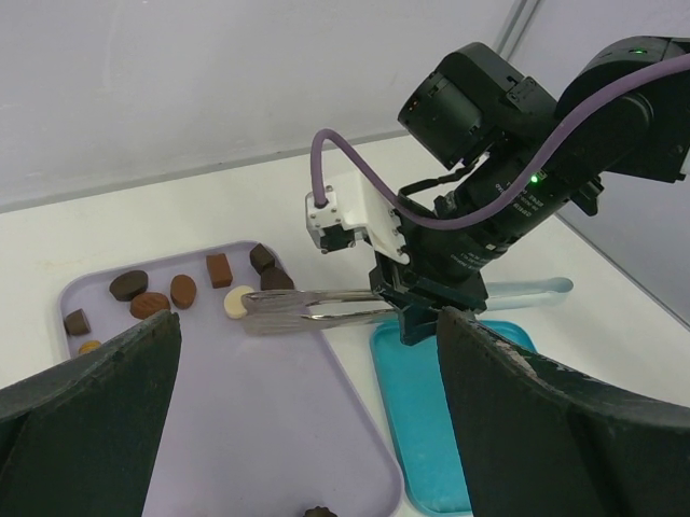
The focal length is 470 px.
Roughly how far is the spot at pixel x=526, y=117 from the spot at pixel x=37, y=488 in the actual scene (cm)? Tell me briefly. About 29.5 centimeters, straight-line.
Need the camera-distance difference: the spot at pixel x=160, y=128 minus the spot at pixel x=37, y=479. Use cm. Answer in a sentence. It's 47.4 centimeters farther away.
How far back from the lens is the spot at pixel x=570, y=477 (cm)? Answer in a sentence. The spot at pixel x=570, y=477 sits about 7.5 centimeters away.
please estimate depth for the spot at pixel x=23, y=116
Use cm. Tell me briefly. Maybe 44.1 centimeters.
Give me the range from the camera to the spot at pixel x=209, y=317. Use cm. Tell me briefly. Close to 44.3 centimeters.
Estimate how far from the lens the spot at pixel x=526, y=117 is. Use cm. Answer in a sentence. The spot at pixel x=526, y=117 sits about 28.7 centimeters away.
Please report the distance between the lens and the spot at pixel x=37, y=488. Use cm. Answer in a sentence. It's about 6.7 centimeters away.
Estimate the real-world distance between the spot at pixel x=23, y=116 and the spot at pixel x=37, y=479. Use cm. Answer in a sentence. I'd say 49.6 centimeters.
